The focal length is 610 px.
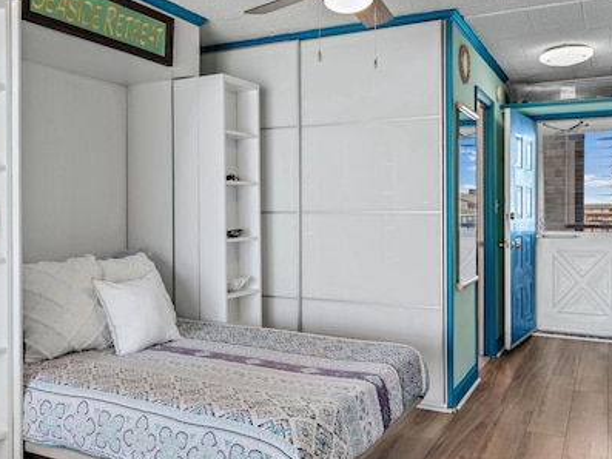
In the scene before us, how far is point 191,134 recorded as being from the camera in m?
3.91

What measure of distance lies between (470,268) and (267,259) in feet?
4.91

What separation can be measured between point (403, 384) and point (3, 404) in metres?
1.71

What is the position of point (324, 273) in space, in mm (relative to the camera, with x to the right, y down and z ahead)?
(130, 307, 4242)

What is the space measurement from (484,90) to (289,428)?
11.7 ft

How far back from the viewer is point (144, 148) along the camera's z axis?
4069mm

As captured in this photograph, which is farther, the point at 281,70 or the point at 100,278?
the point at 281,70

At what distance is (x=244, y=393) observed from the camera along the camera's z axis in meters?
2.33

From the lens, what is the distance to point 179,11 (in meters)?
3.88

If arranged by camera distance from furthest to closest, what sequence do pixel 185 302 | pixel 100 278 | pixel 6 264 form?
pixel 185 302 > pixel 100 278 > pixel 6 264

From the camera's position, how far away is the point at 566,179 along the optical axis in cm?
596

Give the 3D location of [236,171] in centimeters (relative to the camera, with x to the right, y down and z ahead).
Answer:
(-48, -40, 424)

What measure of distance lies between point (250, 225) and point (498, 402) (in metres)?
2.06

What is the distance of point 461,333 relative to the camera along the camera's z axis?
13.6 ft

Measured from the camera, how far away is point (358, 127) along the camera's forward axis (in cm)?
409

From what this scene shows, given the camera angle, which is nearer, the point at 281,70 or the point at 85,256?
the point at 85,256

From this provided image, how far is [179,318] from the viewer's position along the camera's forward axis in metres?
3.96

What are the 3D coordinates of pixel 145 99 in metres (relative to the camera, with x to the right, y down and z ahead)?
(-1.06, -0.86, 4.06)

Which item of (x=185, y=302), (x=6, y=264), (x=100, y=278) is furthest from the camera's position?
(x=185, y=302)

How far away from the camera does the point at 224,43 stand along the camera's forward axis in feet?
15.0

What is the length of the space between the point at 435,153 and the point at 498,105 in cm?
186

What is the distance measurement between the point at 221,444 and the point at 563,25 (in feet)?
11.5

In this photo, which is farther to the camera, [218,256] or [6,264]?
[218,256]
